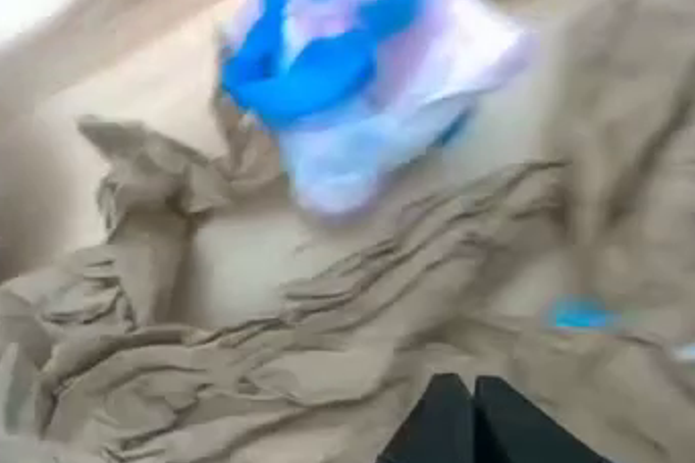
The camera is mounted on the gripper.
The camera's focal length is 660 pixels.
Q1. The crumpled brown paper wad @ (229,355) is where the blue-and-pink scrap @ (351,41) has to end up. Which way does it move, left or right? Answer in JSON.
A1. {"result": "left"}

Q2. The blue-and-pink scrap @ (351,41) stays where it is. Does the crumpled brown paper wad @ (229,355) need to move up or down in the image to get there? Answer in JSON.
A2. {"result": "up"}

Q3. fingertips past the crumpled brown paper wad @ (229,355) after moving the gripper 1.5 centimetres forward? Answer in JSON.
A3. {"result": false}

Q4. Does forward motion of 4 centimetres put the gripper's fingertips on the far side of the point level with the blue-and-pink scrap @ (351,41)? Answer in JSON.
A4. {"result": true}

